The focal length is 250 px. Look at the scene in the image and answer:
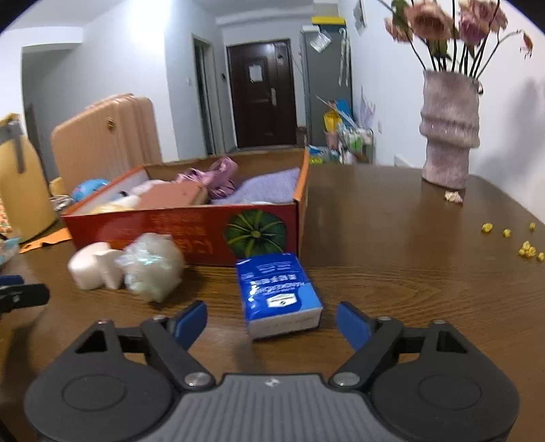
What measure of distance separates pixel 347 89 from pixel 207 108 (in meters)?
2.114

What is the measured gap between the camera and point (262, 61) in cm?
371.2

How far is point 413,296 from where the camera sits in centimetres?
20.1

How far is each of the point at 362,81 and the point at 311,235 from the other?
91.47 inches

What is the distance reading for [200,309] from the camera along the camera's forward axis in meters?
0.120

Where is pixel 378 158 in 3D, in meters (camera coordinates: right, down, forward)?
(0.780, -0.649, 1.700)

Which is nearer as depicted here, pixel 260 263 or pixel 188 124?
pixel 260 263

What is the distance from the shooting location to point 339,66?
2.283 meters

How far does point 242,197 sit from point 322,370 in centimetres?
26.1

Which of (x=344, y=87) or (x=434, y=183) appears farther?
(x=344, y=87)

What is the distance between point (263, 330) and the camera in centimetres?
17.4

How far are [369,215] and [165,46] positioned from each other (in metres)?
3.013

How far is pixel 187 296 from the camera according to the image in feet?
0.748

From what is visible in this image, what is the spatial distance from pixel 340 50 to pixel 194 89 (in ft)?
6.392

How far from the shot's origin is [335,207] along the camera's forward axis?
0.368 meters

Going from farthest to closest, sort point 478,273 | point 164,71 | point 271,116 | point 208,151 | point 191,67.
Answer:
point 271,116
point 208,151
point 191,67
point 164,71
point 478,273

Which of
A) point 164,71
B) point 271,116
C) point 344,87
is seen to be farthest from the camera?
point 271,116

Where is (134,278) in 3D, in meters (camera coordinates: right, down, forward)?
(-0.124, 0.029, 0.202)

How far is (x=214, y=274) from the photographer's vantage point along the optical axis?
25.3 cm

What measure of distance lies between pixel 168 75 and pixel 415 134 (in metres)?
2.566

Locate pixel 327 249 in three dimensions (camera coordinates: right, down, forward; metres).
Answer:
(0.059, 0.005, 0.277)

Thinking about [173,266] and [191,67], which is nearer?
[173,266]

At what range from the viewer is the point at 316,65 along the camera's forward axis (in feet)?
7.614
